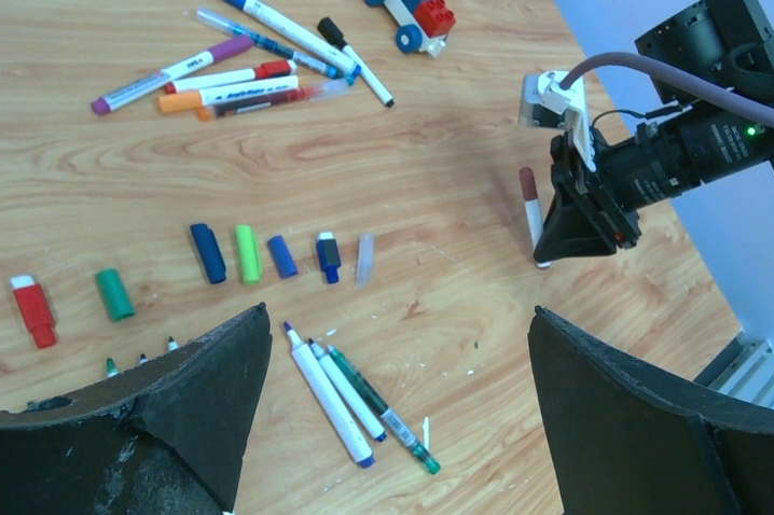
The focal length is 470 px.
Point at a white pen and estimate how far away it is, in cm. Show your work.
Location: (321, 387)
Edge pixels: (284, 324), (369, 466)
Size in the image = sqrt((369 - 284)^2 + (466 - 324)^2) = 165 px
True size: about 11.1 cm
Depth = focal length * true size / size in the image = 470 * 11.1 / 165 = 31.6 cm
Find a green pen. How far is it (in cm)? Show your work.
Location: (369, 395)
Edge pixels: (327, 347), (437, 471)
Size in the image = sqrt((437 - 327)^2 + (471 - 347)^2) = 166 px
True size: about 11.9 cm
Depth = focal length * true size / size in the image = 470 * 11.9 / 166 = 33.7 cm
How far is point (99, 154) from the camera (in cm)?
30.5
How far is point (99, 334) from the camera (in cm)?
26.8
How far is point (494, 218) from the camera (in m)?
0.48
